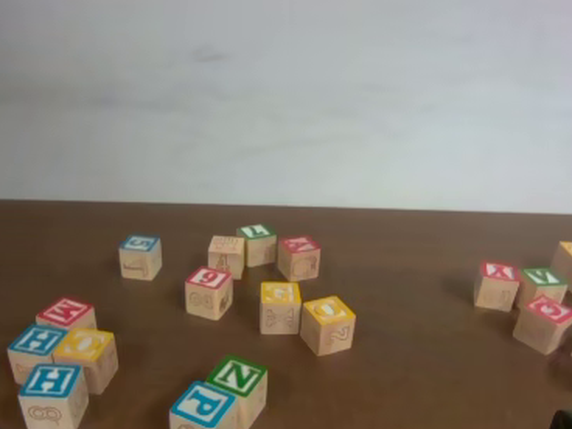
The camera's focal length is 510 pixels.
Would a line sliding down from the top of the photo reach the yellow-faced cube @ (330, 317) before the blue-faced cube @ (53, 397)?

yes

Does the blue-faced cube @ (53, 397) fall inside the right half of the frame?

no

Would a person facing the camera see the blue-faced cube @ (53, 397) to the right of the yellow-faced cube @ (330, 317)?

yes

